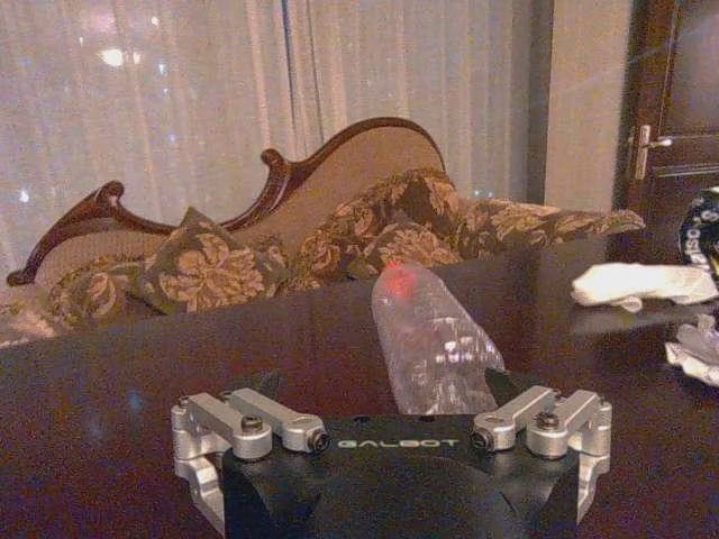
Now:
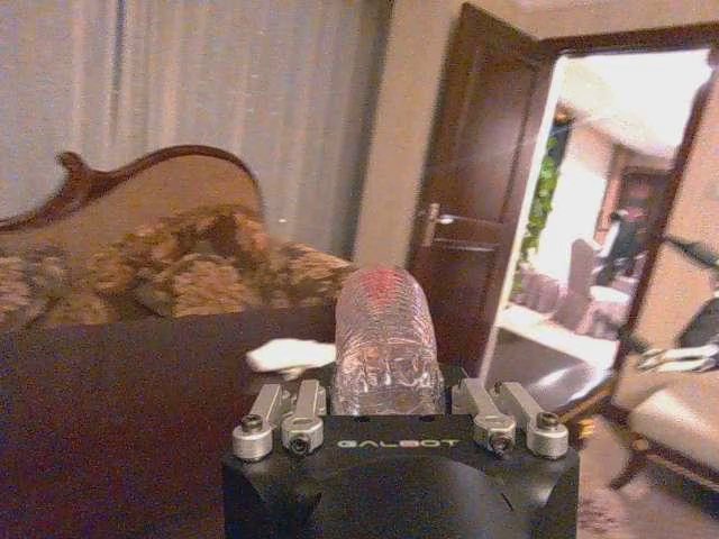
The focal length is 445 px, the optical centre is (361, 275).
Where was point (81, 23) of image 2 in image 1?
[255, 33]
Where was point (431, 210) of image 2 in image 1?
[641, 135]
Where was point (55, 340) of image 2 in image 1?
[347, 296]
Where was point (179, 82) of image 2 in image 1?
[342, 65]
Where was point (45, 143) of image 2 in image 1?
[243, 151]
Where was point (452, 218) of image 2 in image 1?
[671, 139]
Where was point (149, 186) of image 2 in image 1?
[339, 167]
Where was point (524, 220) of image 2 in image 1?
out of view
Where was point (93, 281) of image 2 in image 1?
[309, 263]
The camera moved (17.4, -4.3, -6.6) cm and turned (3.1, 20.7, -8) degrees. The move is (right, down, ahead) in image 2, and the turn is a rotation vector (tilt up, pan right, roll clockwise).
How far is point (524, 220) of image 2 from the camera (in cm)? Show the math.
Match in image 1: out of view, so can't triangulate
Depth by eye ≈ 303.1 cm
